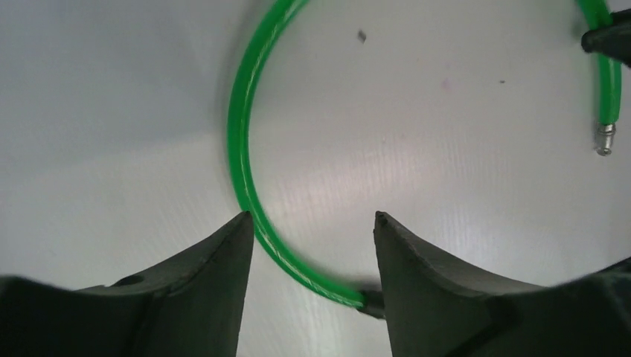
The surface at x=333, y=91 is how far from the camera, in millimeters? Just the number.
196

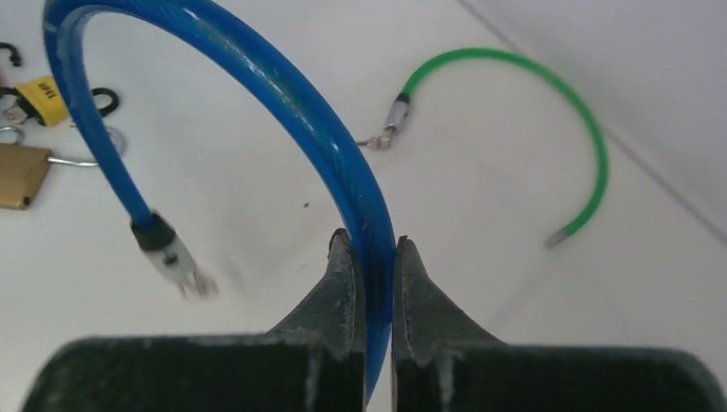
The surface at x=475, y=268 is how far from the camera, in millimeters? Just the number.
483

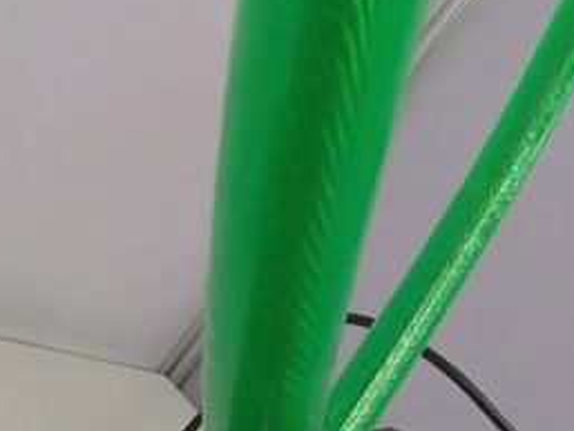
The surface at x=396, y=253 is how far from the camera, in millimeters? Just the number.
1058

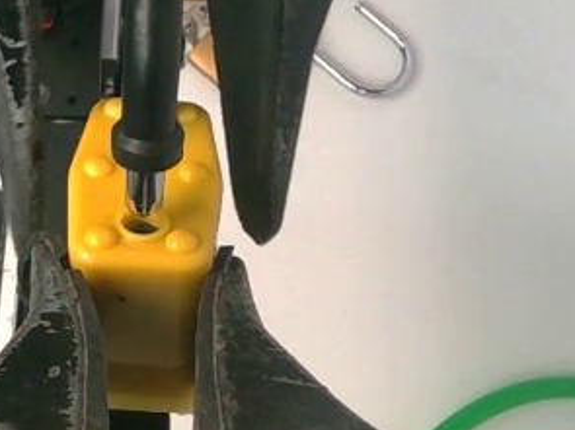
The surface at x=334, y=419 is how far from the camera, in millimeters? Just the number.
80

